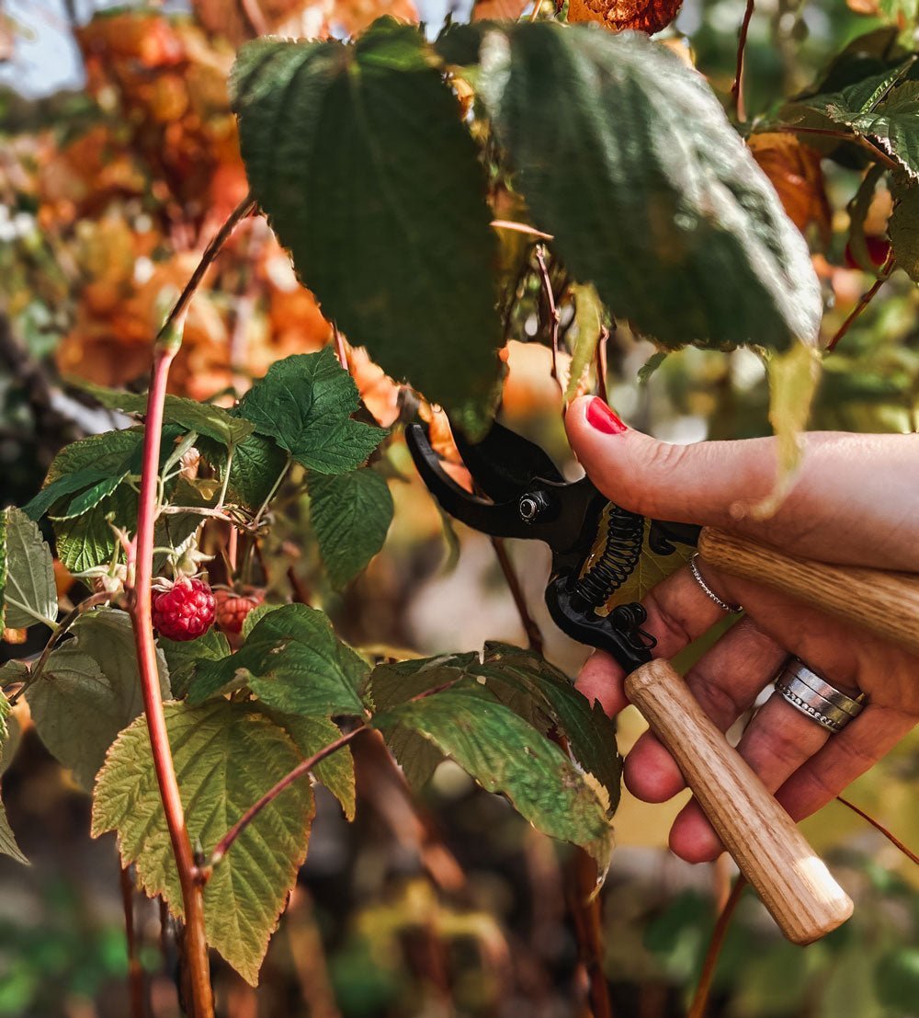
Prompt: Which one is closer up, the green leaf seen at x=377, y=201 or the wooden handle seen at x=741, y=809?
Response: The green leaf, by the look of it.

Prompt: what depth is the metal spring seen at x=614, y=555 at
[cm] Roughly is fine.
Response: It's about 39cm away.

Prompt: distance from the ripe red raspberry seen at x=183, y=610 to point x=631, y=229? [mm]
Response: 141mm

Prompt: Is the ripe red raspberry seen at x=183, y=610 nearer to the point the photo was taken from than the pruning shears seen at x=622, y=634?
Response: yes

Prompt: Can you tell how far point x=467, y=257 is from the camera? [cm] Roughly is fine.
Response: 25cm.

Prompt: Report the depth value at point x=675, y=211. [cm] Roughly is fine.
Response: 25cm, roughly.

